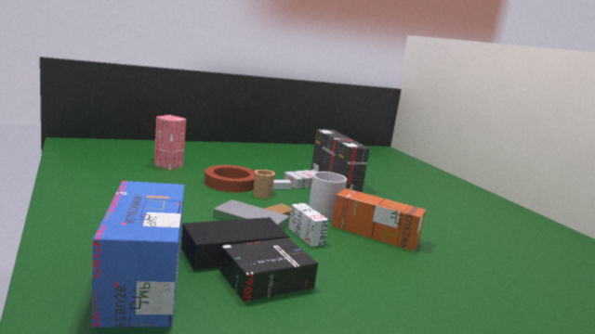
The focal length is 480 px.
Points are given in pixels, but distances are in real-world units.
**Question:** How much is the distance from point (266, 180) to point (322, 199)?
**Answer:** 127 millimetres

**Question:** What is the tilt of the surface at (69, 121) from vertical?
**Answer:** 0°

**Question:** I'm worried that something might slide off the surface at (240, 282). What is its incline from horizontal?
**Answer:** 90°

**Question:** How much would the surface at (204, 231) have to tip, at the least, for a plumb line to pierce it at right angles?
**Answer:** 0°

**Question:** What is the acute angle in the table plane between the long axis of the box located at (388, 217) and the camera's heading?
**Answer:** 66°

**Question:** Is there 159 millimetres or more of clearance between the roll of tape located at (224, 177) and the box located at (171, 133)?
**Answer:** no

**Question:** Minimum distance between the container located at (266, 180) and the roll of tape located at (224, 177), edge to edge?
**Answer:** 12 millimetres

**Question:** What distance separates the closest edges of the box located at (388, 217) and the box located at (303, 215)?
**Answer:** 57 millimetres

